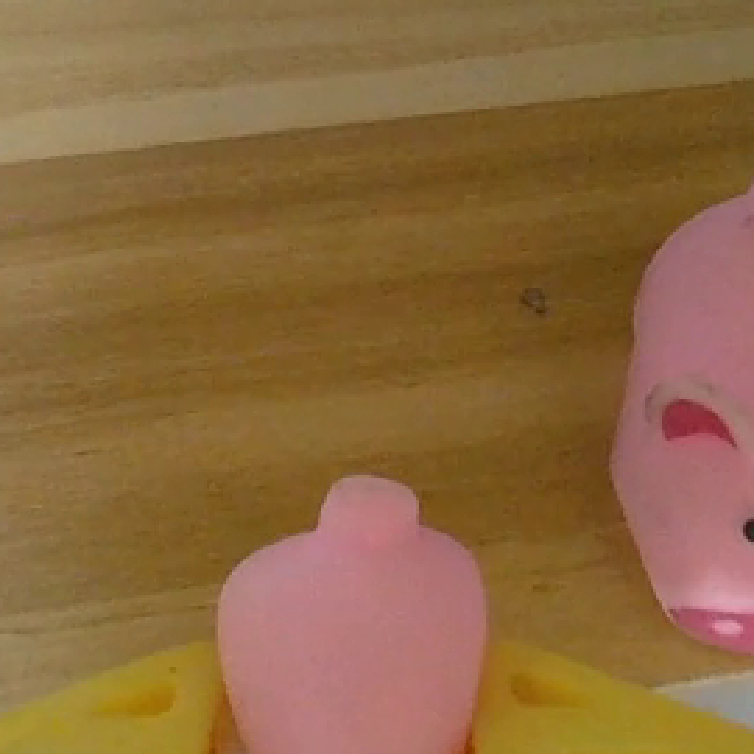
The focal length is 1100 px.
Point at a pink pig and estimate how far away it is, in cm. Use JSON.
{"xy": [347, 635], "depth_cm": 8.0}
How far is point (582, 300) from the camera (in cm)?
13.7
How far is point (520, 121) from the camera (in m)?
0.15
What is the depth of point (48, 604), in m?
0.12
